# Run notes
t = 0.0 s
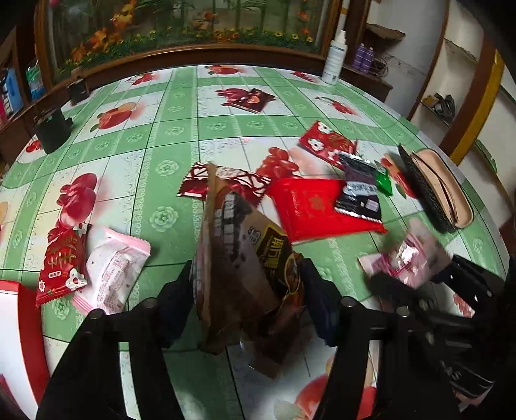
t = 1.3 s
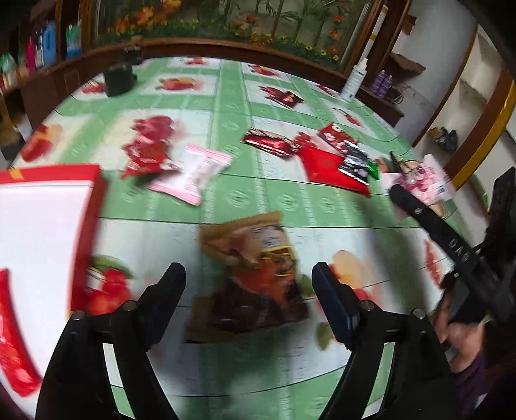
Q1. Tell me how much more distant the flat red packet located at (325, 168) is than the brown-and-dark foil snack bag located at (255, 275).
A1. 7.4 centimetres

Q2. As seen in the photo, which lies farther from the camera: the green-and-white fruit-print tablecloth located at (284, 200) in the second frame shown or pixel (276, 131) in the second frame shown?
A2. Pixel (276, 131) in the second frame shown

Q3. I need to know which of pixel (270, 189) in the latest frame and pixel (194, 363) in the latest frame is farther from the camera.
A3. Pixel (270, 189) in the latest frame

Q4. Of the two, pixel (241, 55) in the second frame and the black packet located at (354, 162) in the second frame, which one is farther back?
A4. Pixel (241, 55) in the second frame

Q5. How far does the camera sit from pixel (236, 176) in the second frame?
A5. 20.4 centimetres

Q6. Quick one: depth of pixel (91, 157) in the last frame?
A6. 17.4 centimetres

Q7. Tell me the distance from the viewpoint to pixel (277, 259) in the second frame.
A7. 16.1 centimetres

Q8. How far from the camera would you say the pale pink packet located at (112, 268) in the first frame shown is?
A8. 9.9 centimetres

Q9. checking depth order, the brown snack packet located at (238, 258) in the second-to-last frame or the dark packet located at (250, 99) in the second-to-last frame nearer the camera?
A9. The brown snack packet

